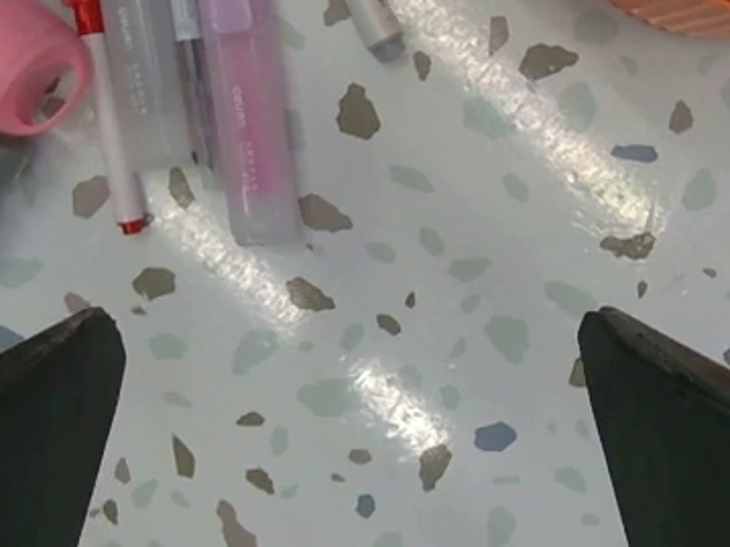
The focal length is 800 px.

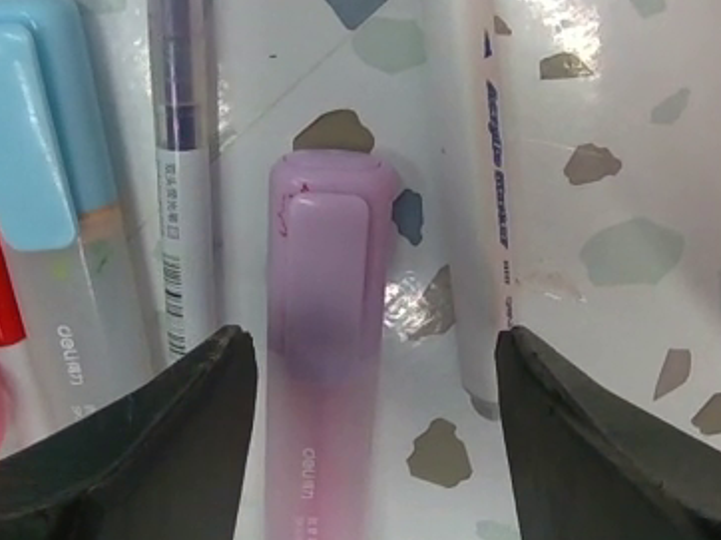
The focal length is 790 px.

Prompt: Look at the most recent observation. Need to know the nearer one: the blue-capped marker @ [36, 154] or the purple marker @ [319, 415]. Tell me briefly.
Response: Should be the blue-capped marker.

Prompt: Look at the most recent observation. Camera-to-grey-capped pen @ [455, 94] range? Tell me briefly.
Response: Somewhere near 5.5 inches.

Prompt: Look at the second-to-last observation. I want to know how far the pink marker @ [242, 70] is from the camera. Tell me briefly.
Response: 10.6 inches.

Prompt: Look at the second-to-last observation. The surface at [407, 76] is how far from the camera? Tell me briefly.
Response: Roughly 11.0 inches.

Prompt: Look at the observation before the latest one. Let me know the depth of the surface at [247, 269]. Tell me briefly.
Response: 11.7 inches, roughly.

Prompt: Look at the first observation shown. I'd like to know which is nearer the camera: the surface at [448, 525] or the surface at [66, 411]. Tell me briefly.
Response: Going with the surface at [66, 411].

